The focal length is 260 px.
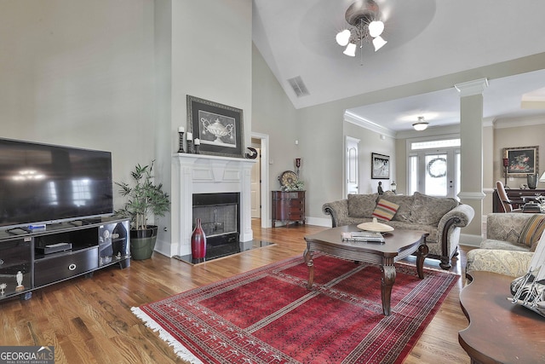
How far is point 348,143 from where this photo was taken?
20.8 ft

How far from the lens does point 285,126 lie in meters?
6.29

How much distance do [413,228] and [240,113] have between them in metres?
3.18

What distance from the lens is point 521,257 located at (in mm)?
1514

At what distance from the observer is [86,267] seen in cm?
270

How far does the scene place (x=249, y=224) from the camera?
4.53 m

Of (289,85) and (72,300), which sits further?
(289,85)

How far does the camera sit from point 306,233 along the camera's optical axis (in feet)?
17.2

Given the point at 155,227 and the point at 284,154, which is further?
the point at 284,154

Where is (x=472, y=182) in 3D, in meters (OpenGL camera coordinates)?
(3.29, -0.01, -4.27)

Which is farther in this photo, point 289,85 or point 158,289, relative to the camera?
point 289,85

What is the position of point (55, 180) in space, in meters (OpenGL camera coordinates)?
(-2.21, 0.02, -2.64)

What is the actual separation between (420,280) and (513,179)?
19.7 ft

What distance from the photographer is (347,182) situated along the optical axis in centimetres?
606

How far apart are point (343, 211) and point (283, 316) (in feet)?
8.51

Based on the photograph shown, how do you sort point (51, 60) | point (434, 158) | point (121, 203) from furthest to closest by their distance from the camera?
point (434, 158) > point (121, 203) > point (51, 60)

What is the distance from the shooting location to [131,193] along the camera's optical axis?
12.5ft

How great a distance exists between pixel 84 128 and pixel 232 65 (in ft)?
7.85

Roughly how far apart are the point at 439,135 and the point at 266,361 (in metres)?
8.25

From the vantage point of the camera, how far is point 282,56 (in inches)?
214

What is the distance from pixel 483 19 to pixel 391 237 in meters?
3.37

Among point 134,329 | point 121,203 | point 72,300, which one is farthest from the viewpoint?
point 121,203

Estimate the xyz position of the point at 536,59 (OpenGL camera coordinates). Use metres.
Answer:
(3.84, 1.78, -3.76)
